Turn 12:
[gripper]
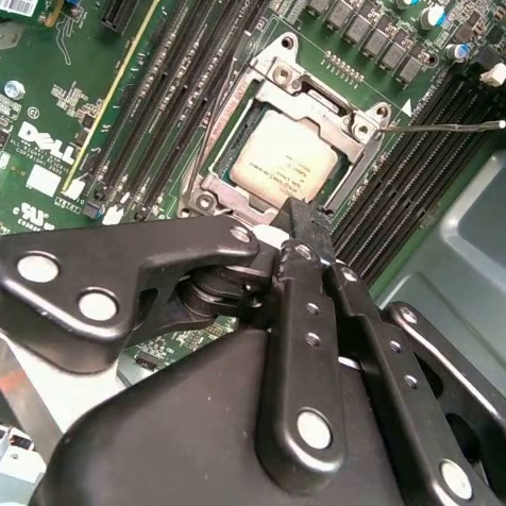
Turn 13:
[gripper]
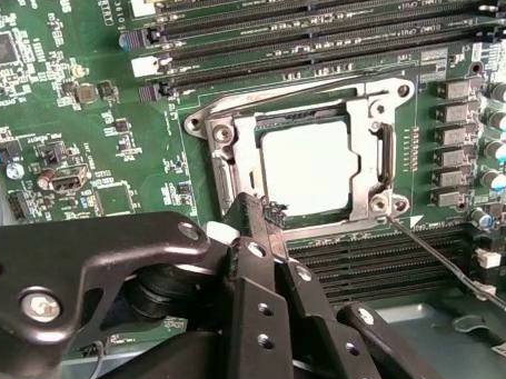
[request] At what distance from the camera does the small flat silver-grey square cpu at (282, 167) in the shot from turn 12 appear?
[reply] 8 inches.
